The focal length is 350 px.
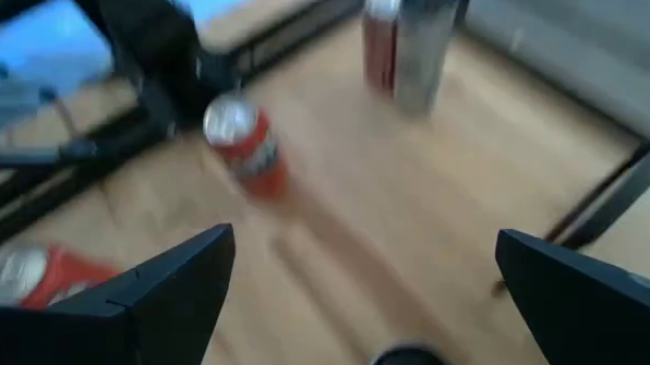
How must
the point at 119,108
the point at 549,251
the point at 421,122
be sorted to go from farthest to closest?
the point at 119,108
the point at 421,122
the point at 549,251

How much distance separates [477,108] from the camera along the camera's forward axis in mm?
458

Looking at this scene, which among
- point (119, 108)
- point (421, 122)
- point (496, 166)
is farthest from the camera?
point (119, 108)

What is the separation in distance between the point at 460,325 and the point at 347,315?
114mm

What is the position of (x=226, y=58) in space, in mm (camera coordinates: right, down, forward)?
(-147, -186, 532)

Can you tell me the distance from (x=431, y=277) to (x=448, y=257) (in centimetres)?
2.9

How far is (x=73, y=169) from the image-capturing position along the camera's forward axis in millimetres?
477

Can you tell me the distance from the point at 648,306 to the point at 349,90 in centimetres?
46.7

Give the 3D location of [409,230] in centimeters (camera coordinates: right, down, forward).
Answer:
(9.6, 5.4, 39.7)

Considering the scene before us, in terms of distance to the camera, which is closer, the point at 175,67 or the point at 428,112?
the point at 175,67

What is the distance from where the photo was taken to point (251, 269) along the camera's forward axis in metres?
0.40

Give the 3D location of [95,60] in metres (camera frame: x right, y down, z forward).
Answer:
(-0.374, -0.200, 0.588)

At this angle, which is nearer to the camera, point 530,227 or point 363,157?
point 530,227

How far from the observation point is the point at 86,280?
33.1 cm

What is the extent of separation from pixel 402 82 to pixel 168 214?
1.081 ft

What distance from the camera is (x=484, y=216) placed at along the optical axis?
0.39 metres

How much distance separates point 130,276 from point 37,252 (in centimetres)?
31.4

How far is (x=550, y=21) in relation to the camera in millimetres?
475

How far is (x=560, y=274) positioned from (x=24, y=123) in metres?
0.69

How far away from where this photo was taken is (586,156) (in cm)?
40.7

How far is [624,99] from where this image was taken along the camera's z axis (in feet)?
1.43

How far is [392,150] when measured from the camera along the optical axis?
44.7cm

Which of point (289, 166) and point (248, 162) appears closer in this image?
point (248, 162)
